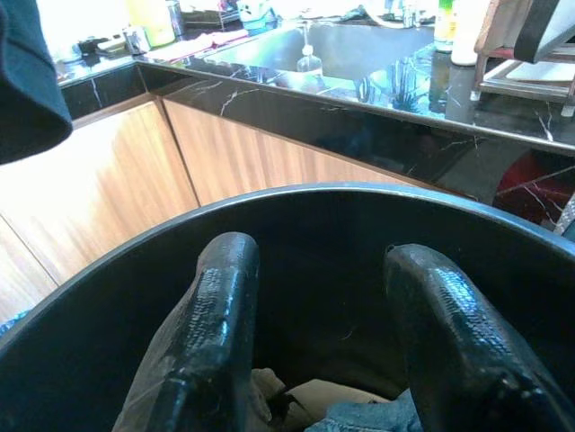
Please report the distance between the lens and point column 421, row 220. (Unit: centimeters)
Roughly 20.1 centimeters.
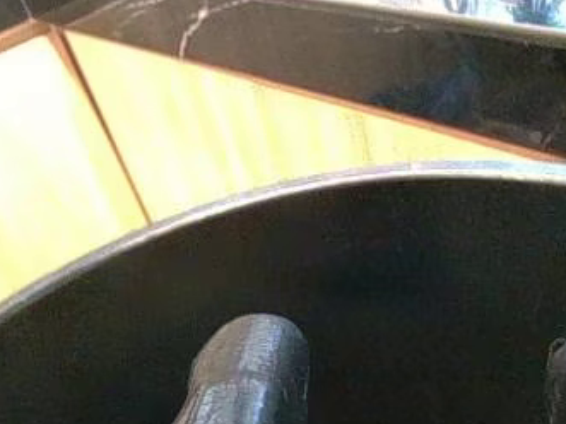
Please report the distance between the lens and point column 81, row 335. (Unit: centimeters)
Roughly 22.1 centimeters.
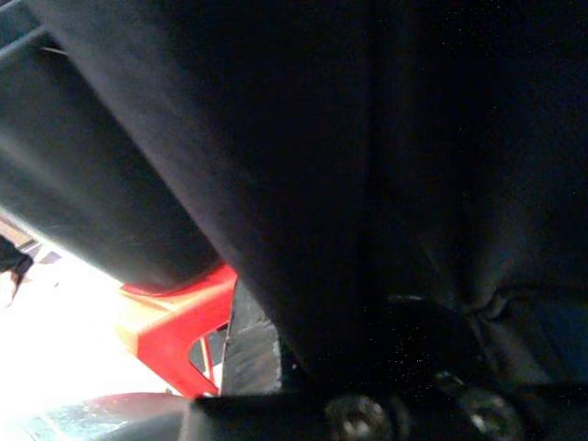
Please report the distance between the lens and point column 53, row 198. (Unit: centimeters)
Roughly 30.3 centimeters.
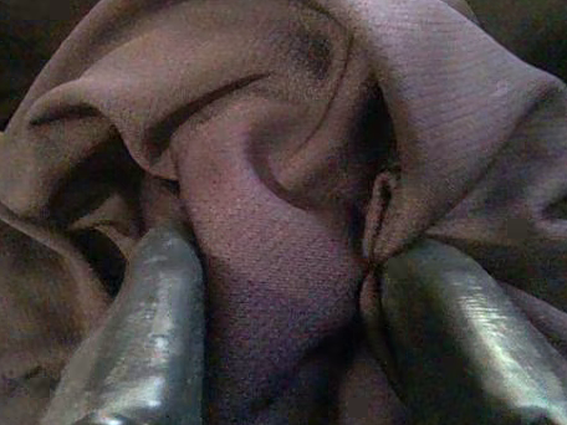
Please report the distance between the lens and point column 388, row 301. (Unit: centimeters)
Roughly 8.7 centimeters.
